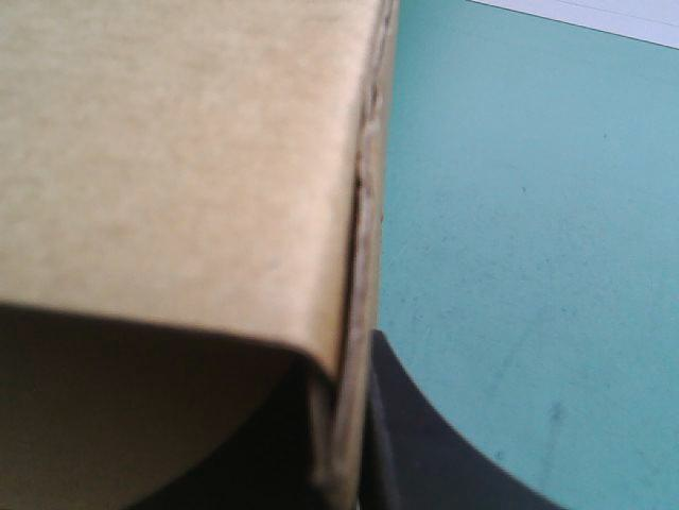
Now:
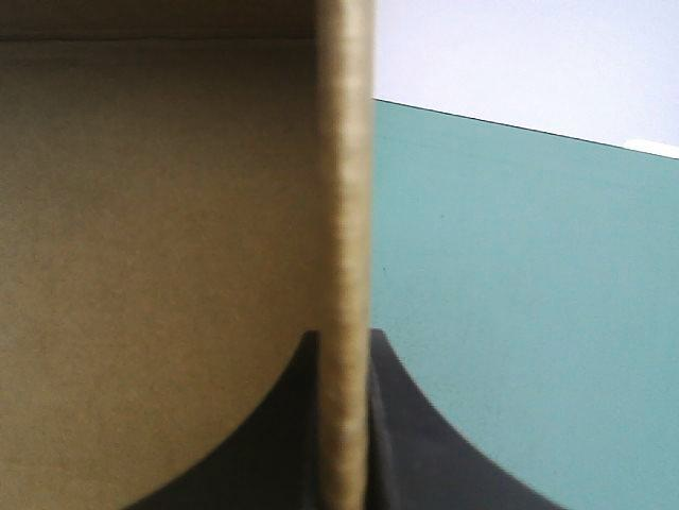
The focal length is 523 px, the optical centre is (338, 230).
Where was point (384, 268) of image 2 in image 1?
[511, 184]
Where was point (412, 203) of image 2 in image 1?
[547, 114]
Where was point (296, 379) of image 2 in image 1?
on the gripper
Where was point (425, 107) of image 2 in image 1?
[555, 19]
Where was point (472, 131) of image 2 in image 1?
[622, 47]
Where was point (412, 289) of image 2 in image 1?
[556, 214]
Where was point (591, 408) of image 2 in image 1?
out of view
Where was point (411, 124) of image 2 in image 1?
[538, 33]
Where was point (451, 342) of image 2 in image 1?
[628, 291]
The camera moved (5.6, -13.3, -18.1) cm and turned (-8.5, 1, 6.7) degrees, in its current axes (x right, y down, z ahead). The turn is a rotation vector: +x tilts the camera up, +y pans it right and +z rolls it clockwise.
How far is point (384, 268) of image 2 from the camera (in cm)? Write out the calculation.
Same point in image 1: (511, 184)
Lens distortion: small
Without the rotation = (511, 184) rotated by (8.5, -1, -6.7) degrees = (494, 85)
Parallax in y = 85 - 268 = -183 px
Pixels from centre = 85 - 230 = -145 px
Depth = (focal length * move down - pixels from centre * move ahead) / parallax = (523 * (-13.3) - (-145) * (-18.1)) / (-183) = (-6955.9 - 2624.5) / (-183) = -9580.4 / (-183) = 52.4 cm
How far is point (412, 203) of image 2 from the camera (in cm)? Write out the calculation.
Same point in image 1: (547, 114)
Lens distortion: small
Without the rotation = (547, 114) rotated by (8.5, -1, -6.7) degrees = (526, 6)
Parallax in y = 6 - 203 = -197 px
Pixels from centre = 6 - 230 = -224 px
Depth = (focal length * move down - pixels from centre * move ahead) / parallax = (523 * (-13.3) - (-224) * (-18.1)) / (-197) = (-6955.9 - 4054.4) / (-197) = -11010.3 / (-197) = 55.9 cm
